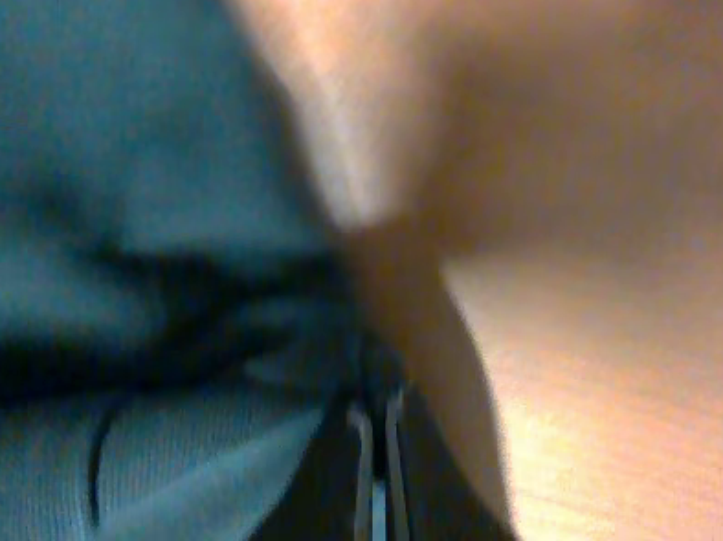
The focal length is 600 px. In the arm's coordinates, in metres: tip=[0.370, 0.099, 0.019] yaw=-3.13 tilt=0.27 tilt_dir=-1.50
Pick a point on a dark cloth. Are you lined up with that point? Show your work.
Dark cloth: at (11, 120)
Spot straight below the gripper: (376, 353)
Gap right in the picture ≈ -0.073 m
Gap up in the picture ≈ 0.049 m
Picture right, in the arm's axes = (cos(yaw), sin(yaw)) = (cos(-3.13), sin(-3.13)) = (-1.000, -0.012)
Picture up, in the arm's axes = (-sin(yaw), cos(yaw)) = (0.012, -1.000)
Move = gap right × picture right + gap up × picture up = -0.073 × (-1.000, -0.012) + 0.049 × (0.012, -1.000) = (0.074, -0.048) m
Goal = tip + move = (0.370, 0.099) + (0.074, -0.048) = (0.444, 0.051) m
Length of the move = √(0.074² + (-0.048)²) = 0.088 m
Lined up (within 0.02 m)? 0.088 ≥ 0.02, so no
